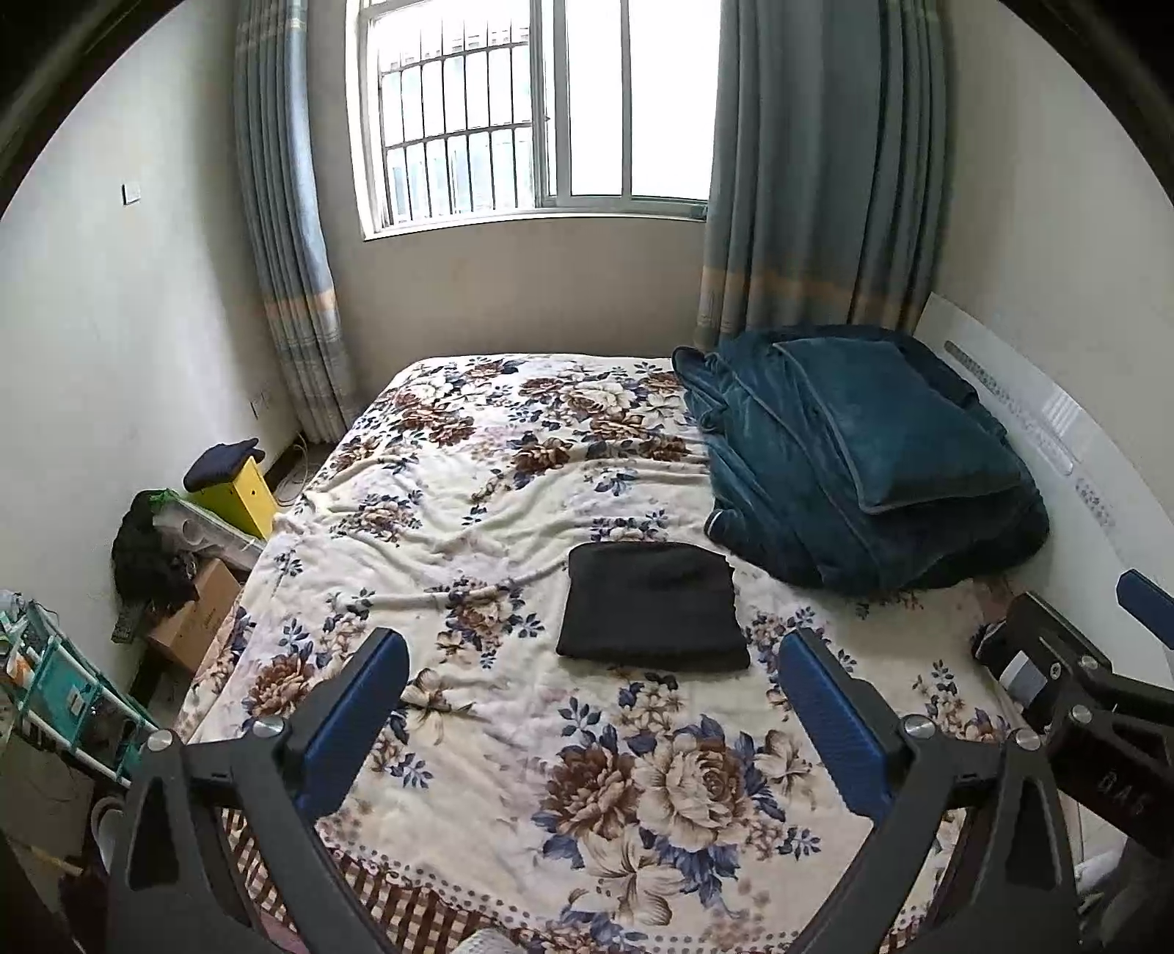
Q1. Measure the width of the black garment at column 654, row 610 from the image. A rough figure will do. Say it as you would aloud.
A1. Thirty-one centimetres

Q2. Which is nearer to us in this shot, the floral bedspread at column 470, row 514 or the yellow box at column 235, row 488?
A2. The floral bedspread

